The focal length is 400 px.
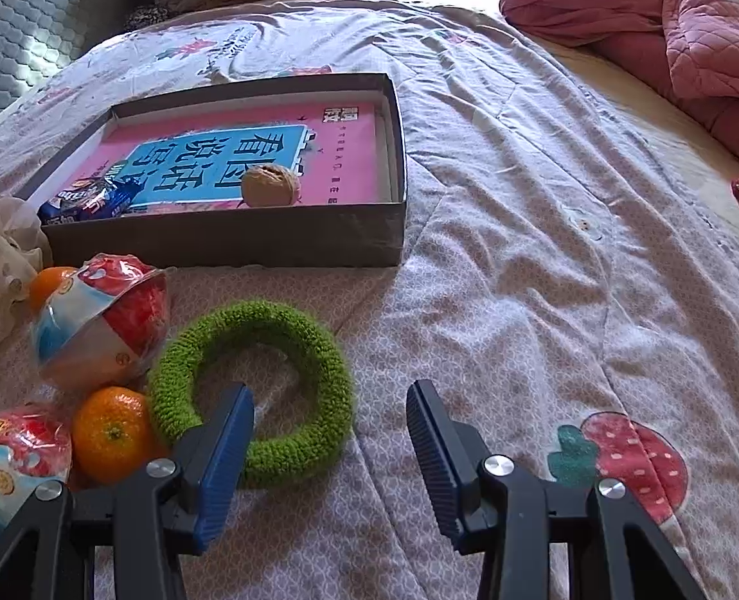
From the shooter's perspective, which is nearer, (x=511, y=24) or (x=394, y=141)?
(x=394, y=141)

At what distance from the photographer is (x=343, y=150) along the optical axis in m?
0.28

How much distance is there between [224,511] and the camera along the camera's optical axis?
0.08 meters

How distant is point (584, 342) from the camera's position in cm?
16.7

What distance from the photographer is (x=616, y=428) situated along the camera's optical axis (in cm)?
13.9

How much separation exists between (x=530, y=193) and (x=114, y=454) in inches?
10.33

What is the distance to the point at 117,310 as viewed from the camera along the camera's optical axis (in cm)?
12.5

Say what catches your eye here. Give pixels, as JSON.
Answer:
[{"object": "green knitted ring", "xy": [304, 348]}, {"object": "red quilt", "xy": [721, 52]}]

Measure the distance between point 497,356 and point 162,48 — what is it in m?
0.77

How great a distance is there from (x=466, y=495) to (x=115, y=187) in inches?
10.69

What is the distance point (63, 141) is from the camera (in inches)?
12.84

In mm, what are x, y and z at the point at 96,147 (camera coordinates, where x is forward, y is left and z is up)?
(314, 279, 159)

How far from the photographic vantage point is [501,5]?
0.66 metres

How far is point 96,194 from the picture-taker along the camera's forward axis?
0.21m

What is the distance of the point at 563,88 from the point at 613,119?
2.64 inches

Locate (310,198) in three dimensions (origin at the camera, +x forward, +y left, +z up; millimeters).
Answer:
(234, 36, 62)

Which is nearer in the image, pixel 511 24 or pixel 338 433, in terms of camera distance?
pixel 338 433

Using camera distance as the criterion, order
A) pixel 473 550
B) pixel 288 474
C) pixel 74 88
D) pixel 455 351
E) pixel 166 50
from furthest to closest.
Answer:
1. pixel 166 50
2. pixel 74 88
3. pixel 455 351
4. pixel 288 474
5. pixel 473 550
